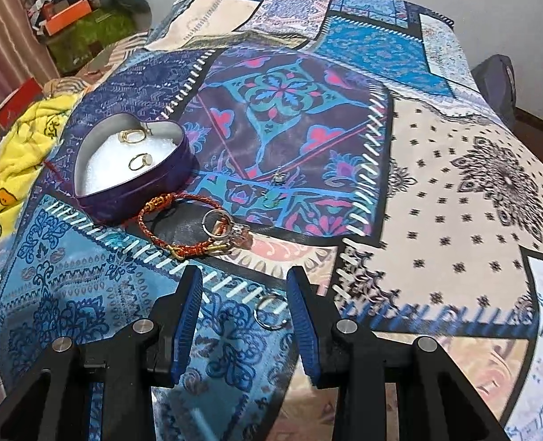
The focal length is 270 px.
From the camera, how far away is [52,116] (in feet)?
1.373

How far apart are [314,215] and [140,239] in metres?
0.125

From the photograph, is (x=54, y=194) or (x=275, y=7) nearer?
(x=54, y=194)

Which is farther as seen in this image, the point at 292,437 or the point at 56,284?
the point at 56,284

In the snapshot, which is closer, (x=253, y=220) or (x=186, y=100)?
(x=253, y=220)

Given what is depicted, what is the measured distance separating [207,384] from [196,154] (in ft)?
0.605

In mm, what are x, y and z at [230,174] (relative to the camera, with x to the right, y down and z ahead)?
(-33, -37, 219)

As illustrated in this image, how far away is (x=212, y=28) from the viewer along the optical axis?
1.608 feet

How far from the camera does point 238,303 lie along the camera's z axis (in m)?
0.162

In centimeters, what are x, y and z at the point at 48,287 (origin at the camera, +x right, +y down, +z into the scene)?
(-16.6, 5.4, 15.3)

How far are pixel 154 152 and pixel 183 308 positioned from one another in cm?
15.9

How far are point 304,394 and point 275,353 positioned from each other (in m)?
0.031

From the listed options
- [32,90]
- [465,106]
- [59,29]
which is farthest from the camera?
[59,29]

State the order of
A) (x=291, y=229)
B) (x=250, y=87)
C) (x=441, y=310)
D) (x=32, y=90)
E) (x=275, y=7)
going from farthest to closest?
(x=32, y=90), (x=275, y=7), (x=250, y=87), (x=291, y=229), (x=441, y=310)

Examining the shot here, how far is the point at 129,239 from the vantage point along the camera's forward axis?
0.180 m

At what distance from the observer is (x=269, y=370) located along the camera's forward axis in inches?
5.51

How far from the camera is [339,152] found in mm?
218

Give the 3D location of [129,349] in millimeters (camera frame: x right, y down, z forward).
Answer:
(-38, 36, 62)

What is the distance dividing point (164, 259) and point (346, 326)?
0.437ft

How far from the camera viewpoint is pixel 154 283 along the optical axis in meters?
0.164

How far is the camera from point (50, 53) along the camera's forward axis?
1092mm

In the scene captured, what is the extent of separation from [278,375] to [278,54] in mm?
320

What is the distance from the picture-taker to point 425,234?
0.495 feet
